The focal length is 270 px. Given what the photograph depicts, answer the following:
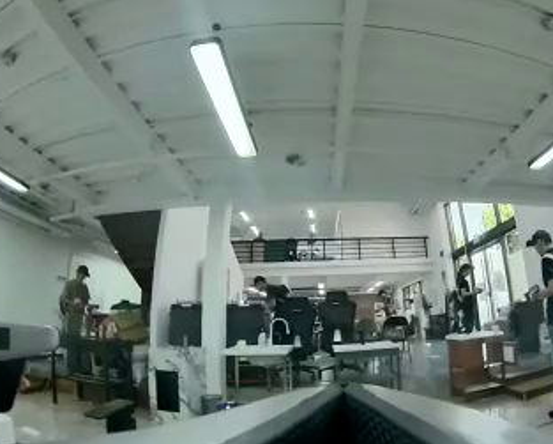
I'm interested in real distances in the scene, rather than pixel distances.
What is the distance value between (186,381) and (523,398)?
3788 millimetres

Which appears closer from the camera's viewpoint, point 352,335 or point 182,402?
point 182,402

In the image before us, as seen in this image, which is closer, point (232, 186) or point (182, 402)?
point (182, 402)

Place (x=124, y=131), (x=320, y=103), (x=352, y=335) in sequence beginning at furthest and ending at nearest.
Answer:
(x=352, y=335) → (x=124, y=131) → (x=320, y=103)

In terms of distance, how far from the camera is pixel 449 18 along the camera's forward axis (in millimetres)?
1369

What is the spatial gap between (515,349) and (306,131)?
348.4cm

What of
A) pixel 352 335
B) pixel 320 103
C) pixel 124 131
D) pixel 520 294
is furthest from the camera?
pixel 520 294

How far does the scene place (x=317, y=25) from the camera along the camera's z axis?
1662 millimetres

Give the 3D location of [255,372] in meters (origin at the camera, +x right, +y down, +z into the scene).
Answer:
(-0.343, 1.901, 3.162)

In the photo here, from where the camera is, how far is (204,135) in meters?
2.915

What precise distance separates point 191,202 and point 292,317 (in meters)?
2.093

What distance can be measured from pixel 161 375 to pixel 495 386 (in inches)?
154.35

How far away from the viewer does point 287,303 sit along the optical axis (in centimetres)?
345.3

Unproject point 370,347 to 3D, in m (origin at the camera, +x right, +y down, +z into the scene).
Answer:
(1.000, 1.398, 2.626)

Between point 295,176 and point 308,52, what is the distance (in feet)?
6.112

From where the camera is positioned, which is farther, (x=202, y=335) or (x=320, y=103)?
(x=202, y=335)

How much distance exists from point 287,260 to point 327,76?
403.4cm

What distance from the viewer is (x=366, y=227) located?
5.468 m

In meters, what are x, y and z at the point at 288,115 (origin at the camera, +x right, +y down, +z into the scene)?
(0.093, -1.024, 2.563)

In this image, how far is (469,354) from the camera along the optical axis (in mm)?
2465

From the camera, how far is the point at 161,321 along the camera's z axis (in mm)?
3533

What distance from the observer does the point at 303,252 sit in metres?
5.594

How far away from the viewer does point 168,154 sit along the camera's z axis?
9.911 ft
